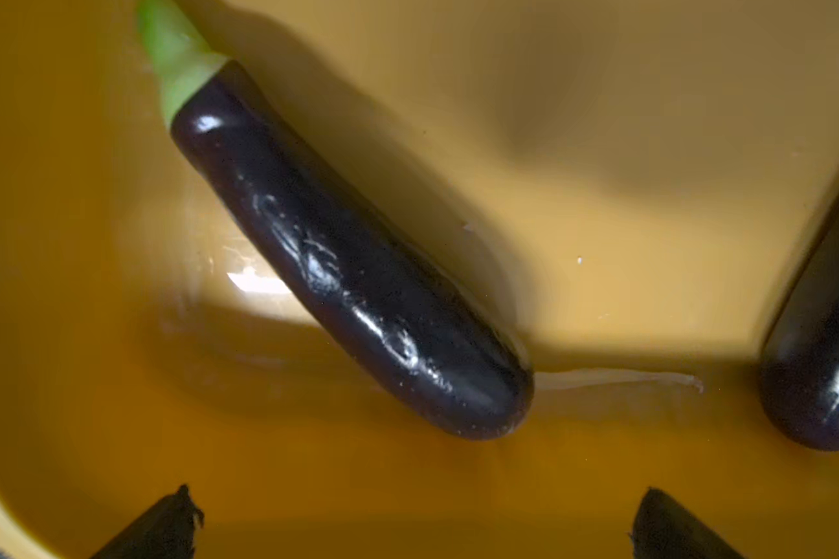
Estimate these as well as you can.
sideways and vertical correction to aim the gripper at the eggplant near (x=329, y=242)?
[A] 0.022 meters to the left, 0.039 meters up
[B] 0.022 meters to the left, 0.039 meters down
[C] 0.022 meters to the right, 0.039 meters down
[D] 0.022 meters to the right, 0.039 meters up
[A]

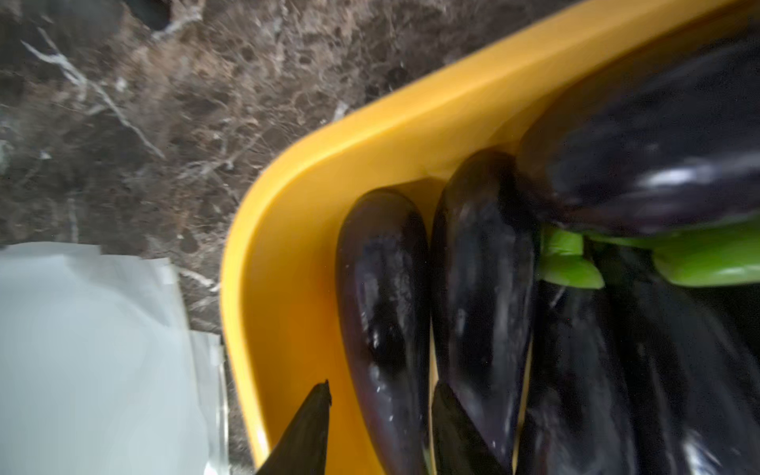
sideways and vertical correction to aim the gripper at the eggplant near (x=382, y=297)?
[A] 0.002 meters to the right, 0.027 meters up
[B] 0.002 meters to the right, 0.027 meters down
[A]

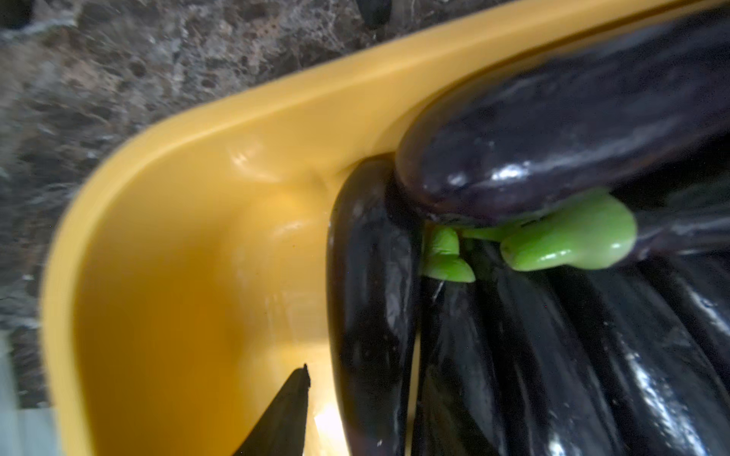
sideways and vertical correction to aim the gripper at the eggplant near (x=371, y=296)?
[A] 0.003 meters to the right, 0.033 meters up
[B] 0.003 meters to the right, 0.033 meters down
[A]

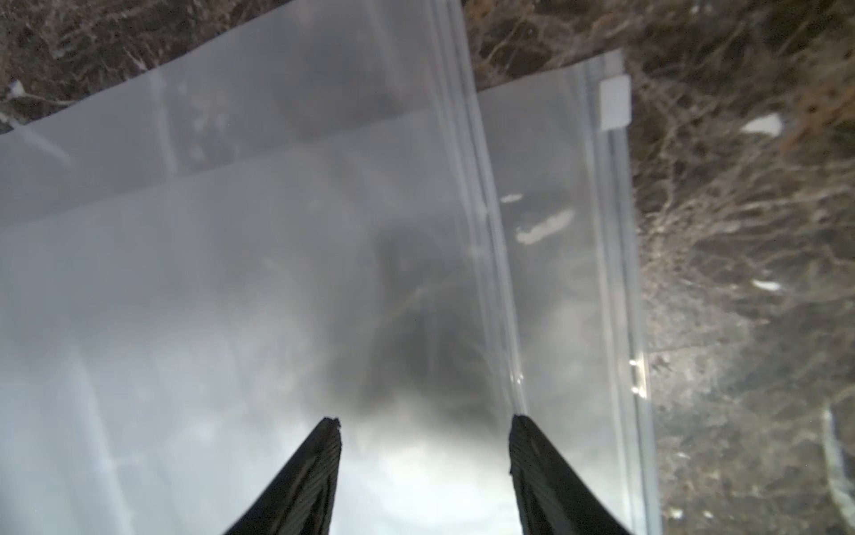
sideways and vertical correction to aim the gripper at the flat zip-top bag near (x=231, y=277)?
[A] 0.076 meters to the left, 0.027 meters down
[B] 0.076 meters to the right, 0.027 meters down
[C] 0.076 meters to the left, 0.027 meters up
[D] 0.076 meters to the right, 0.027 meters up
[C]

